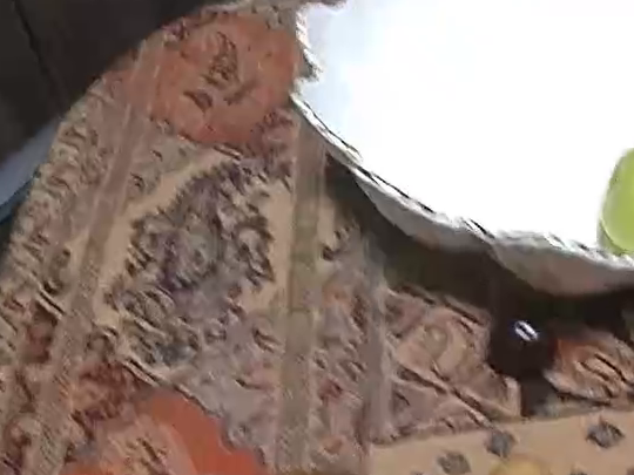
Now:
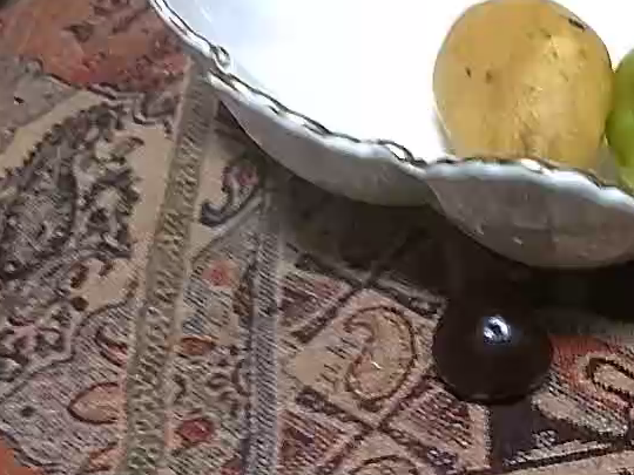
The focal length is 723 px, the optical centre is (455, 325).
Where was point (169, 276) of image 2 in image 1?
[304, 294]
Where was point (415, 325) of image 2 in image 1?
[472, 329]
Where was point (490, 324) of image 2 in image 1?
[520, 328]
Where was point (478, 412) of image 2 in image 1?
[513, 383]
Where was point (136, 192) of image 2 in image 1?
[270, 234]
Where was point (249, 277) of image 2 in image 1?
[360, 295]
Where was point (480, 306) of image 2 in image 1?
[513, 318]
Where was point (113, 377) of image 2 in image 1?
[269, 359]
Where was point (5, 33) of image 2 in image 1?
[127, 90]
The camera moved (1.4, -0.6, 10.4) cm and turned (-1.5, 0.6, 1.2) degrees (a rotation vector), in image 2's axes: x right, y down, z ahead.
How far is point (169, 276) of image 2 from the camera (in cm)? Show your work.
In image 1: (304, 294)
Lens distortion: too large to triangulate
Depth by eye ≈ 19.3 cm
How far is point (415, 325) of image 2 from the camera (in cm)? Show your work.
In image 1: (472, 329)
Lens distortion: small
Corrected for the turn = (472, 329) rotated by (1.5, -0.6, -1.2) degrees = (464, 310)
Parallax in x = 464 - 415 = 49 px
Pixels from centre = 464 - 455 = 9 px
Depth = (focal length × move right - pixels from centre × move ahead) / parallax = (723 × 1.4 - 9 × 10.4) / 49 = (1012.2 - 93.6) / 49 = 918.6 / 49 = 18.7 cm
